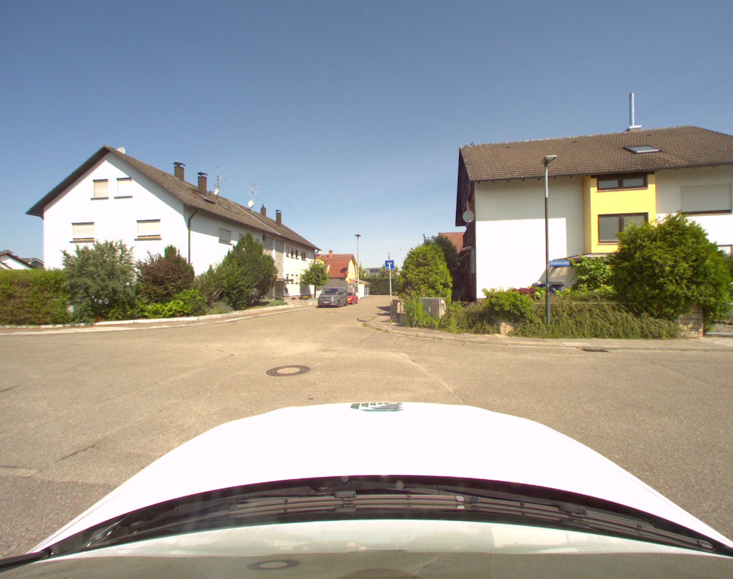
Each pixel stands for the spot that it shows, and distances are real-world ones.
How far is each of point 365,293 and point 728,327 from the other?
2175 inches

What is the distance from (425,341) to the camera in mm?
8977

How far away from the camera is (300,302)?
3280cm

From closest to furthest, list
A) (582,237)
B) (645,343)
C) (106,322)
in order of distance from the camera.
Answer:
(645,343) → (106,322) → (582,237)

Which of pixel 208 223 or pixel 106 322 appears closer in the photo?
pixel 106 322

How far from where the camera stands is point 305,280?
36.6 metres

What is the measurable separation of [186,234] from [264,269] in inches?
199

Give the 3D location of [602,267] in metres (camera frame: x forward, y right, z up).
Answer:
(12.75, 9.62, 0.88)

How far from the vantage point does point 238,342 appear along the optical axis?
9365 millimetres

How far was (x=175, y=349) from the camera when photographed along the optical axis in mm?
8221

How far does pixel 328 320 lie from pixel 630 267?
12155mm

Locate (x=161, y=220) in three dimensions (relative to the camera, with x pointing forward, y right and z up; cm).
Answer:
(1928, -1233, 414)

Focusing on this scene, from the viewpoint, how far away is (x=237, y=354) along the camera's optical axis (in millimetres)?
7618

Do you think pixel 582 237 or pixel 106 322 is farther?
pixel 582 237

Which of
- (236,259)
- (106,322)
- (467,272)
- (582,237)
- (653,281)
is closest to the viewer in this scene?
(653,281)

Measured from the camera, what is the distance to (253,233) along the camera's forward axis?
2697 cm

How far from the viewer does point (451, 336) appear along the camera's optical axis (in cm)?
978

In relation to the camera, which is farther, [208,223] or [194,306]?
[208,223]

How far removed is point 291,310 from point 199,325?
410 inches

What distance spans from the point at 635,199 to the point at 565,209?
8.99 ft

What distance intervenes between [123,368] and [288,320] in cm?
951

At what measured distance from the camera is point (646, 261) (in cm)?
867

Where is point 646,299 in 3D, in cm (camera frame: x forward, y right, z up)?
(883, 789, -28)
